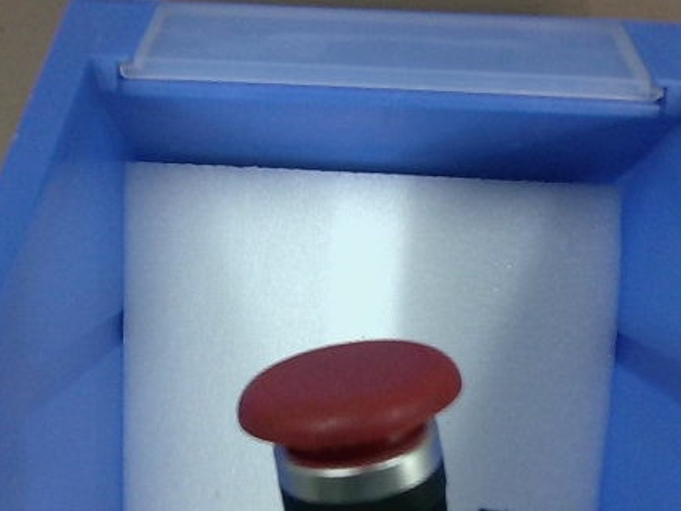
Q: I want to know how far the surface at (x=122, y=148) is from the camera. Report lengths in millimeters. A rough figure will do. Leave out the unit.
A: 246
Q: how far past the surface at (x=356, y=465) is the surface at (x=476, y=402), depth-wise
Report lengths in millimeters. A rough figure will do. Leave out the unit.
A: 141
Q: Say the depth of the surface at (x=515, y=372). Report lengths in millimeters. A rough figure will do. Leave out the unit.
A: 264
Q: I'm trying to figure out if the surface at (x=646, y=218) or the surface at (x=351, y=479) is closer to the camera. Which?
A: surface at (x=351, y=479)
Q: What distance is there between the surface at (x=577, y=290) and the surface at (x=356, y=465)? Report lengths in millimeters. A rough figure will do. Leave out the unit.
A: 161
